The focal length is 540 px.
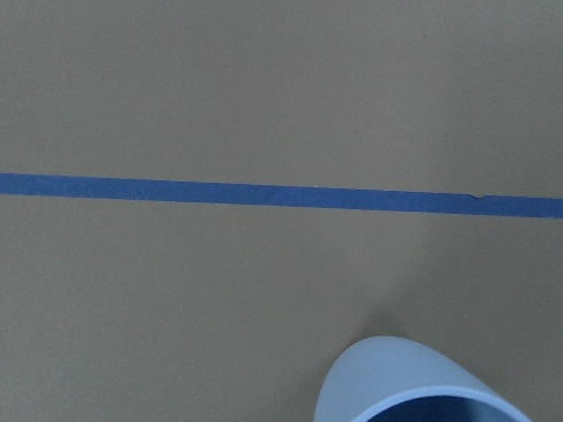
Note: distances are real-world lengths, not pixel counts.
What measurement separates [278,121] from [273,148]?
0.01 metres

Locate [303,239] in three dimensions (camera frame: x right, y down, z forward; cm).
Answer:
(1.1, 1.4, 26.4)

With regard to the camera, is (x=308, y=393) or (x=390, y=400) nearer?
(x=390, y=400)

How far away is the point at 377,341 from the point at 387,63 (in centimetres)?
13.3

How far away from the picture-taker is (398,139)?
0.26 m

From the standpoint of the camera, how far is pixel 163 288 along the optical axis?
0.873 feet

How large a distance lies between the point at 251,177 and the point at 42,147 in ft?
0.33

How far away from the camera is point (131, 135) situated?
26.3cm

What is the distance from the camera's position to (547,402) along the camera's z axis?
26.6 cm

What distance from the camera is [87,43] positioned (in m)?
0.26

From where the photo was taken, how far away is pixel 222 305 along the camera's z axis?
266 mm

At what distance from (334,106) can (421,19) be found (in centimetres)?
6.1

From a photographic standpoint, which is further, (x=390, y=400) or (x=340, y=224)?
(x=340, y=224)

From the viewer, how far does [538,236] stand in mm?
262

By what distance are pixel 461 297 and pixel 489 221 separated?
4.0cm

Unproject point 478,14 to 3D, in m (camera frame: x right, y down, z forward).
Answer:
(0.097, -0.097, 0.257)

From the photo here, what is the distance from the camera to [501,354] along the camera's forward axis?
0.27 m

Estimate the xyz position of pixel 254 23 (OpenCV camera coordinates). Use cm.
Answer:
(-1.3, -9.1, 26.0)

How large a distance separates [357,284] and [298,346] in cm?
4.2

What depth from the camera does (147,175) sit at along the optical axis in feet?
0.87
